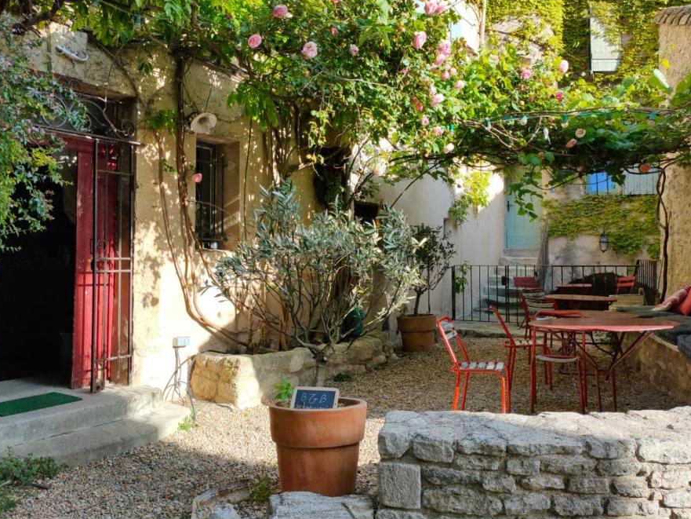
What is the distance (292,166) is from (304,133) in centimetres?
38

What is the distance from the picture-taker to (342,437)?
10.6 ft

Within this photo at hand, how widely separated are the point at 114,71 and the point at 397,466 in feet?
12.7

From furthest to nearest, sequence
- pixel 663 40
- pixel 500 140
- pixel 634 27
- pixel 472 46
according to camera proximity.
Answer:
pixel 634 27, pixel 472 46, pixel 663 40, pixel 500 140

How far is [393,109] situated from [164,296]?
2.58 metres

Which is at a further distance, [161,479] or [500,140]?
[500,140]

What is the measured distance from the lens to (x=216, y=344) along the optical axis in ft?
19.8

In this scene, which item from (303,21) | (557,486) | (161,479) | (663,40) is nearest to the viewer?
(557,486)

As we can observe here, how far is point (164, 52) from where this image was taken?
17.7 feet

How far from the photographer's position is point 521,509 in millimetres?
2781

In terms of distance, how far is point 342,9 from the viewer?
522cm

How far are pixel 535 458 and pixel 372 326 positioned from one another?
4.71 metres

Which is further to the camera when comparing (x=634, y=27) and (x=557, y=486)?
(x=634, y=27)

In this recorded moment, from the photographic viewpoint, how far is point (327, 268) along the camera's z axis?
4.02 meters

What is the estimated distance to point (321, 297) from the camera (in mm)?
4039

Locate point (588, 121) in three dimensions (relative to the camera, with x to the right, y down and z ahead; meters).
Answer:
(2.46, -1.40, 6.45)

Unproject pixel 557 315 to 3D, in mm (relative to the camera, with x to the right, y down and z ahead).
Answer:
(2146, 563, 6500)

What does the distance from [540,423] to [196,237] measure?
3.73 m

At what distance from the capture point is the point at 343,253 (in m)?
4.00

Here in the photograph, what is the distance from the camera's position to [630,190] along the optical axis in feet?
46.9

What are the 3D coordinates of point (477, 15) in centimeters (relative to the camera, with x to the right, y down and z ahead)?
(257, -477, 1234)

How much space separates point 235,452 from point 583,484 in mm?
2404

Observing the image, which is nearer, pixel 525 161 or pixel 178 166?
pixel 178 166
